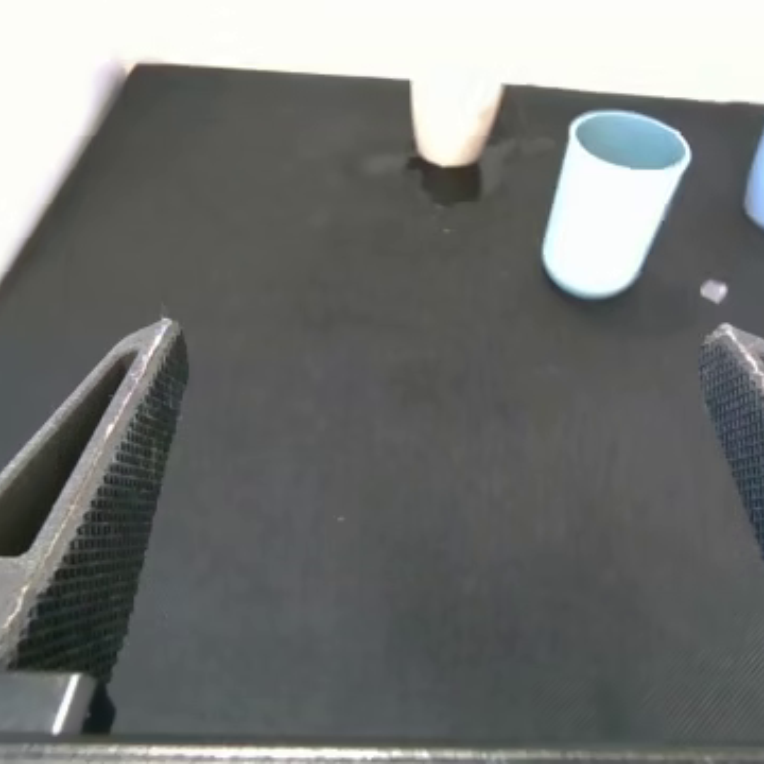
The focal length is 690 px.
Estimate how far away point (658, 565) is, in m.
0.33
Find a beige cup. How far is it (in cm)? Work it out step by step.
Position in the image: (457, 117)
Edge pixels: (456, 71), (456, 166)
Apparent size = 166 - 71 = 95 px
Actual size ~ 7.4 cm
Distance from the camera = focal length * actual size / apparent size = 690 * 7.4 / 95 = 53.7 cm
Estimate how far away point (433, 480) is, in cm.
35.9
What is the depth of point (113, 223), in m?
0.50
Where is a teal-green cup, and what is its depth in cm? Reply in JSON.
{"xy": [614, 196], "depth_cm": 39.3}
